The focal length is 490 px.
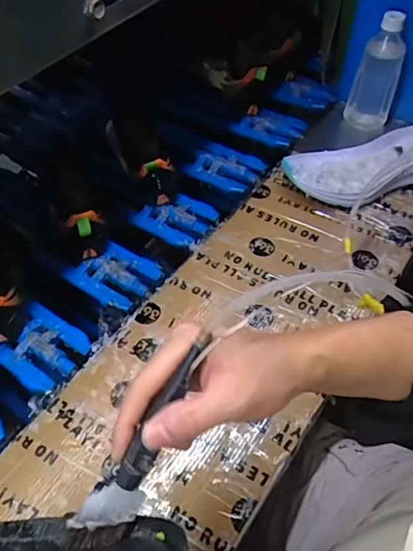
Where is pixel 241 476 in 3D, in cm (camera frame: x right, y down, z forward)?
(3.3, 19.7, 48.4)

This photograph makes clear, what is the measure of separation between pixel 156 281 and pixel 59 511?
316mm

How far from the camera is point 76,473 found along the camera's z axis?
0.481m

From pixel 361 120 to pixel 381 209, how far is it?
0.729ft

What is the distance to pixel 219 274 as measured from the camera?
638mm

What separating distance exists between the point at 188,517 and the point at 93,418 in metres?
0.138

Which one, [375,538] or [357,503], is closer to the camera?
[375,538]

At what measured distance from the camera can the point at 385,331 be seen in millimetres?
354

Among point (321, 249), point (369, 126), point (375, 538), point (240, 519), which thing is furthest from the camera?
point (369, 126)

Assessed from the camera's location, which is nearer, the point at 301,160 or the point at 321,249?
the point at 321,249

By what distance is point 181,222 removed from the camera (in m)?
0.757

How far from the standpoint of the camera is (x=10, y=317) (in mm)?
586

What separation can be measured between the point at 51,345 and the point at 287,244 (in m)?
0.338

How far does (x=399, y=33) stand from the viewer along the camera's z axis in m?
0.723

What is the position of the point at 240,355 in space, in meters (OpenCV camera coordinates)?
(0.021, 0.051, 0.313)

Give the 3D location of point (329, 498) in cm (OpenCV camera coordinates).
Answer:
(13.5, 24.4, 54.7)

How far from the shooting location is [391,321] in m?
0.365

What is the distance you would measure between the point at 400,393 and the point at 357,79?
0.598 m

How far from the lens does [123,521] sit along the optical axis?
1.028 feet

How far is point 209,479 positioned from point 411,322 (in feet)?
0.816

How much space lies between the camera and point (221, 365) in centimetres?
31.0

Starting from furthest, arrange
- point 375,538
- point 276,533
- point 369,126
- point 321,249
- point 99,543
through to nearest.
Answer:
point 369,126 → point 321,249 → point 276,533 → point 375,538 → point 99,543

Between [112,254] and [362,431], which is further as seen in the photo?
[112,254]
